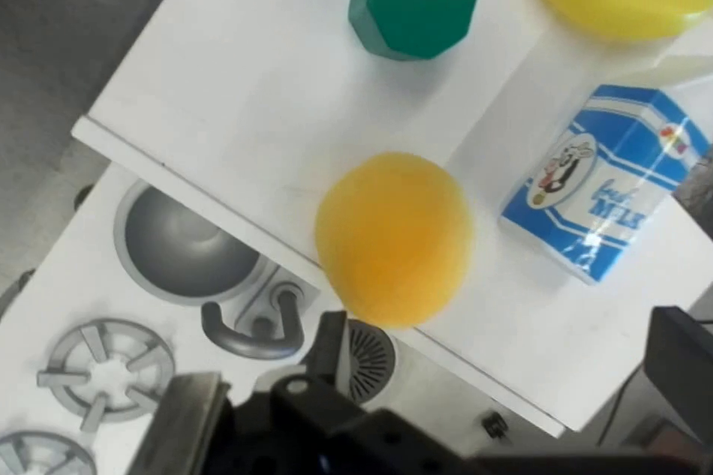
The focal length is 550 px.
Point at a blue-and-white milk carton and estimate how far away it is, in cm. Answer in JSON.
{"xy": [606, 182], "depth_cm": 22.1}
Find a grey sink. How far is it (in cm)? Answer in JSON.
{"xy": [172, 227], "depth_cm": 63.0}
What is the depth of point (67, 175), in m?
0.989
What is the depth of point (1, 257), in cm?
100.9
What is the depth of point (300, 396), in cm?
10.9
